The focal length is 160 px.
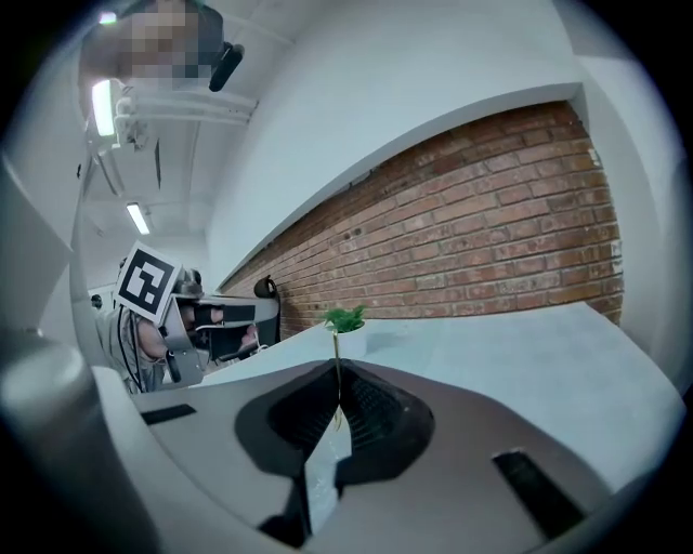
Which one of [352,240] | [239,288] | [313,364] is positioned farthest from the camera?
[239,288]

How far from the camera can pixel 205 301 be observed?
143mm

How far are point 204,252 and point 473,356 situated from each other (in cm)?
502.4

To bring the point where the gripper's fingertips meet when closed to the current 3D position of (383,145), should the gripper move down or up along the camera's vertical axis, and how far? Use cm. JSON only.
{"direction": "up", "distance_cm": 52.4}

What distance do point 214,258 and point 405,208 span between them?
345.1cm

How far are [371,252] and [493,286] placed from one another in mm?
509

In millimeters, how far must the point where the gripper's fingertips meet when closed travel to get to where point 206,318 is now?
152

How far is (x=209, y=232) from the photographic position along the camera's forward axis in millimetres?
2827

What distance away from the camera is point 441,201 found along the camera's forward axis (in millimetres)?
517

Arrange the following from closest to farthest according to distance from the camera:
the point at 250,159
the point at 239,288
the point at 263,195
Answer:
the point at 263,195 < the point at 250,159 < the point at 239,288

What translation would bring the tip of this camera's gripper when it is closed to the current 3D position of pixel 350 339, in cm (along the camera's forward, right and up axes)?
(34.8, 2.4, -12.2)

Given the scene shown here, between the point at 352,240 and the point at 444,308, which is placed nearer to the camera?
the point at 444,308

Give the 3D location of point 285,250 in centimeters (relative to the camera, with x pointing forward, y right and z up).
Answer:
(123.0, -46.2, 22.1)

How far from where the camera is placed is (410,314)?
0.673m

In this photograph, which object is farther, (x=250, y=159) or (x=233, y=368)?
(x=250, y=159)

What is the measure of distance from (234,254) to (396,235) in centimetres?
188.3

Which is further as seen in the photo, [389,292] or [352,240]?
[352,240]

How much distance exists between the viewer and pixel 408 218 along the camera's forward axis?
1.997ft

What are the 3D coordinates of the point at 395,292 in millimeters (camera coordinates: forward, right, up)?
(705, 228, -62)

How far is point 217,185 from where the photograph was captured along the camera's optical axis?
209.1 centimetres

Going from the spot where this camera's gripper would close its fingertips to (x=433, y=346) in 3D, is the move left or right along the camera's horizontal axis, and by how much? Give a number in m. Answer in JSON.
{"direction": "right", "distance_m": 0.264}

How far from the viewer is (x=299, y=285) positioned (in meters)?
1.180

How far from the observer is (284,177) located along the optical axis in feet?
2.844

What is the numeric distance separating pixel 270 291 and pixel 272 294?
30 mm

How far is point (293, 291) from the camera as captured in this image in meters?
1.251

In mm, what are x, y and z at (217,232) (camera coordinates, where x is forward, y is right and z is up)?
(2307, -2150, 790)

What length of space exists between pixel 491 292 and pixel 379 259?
1.527 ft
